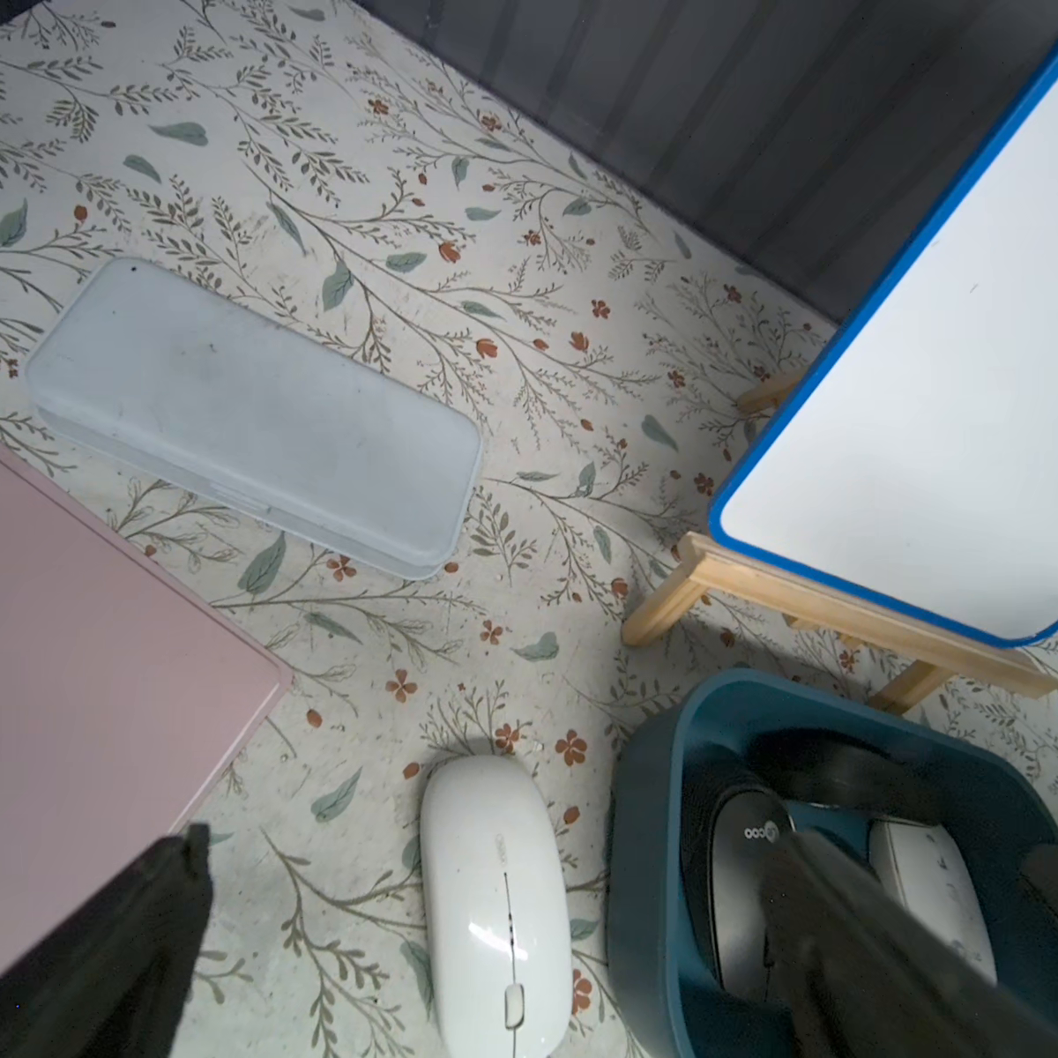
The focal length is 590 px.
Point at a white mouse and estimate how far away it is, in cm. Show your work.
Position in the image: (500, 945)
Edges: (426, 914), (566, 902)
Size in pixels = √((566 − 426)² + (914 − 902)²) = 141 px
True size ≈ 5.7 cm
Distance = focal length × true size / size in pixels = 590 × 5.7 / 141 = 23.9 cm
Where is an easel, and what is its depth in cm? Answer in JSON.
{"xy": [947, 655], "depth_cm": 30.0}
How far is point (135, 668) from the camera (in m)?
0.247
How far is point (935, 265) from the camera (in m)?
0.203
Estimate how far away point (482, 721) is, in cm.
29.4
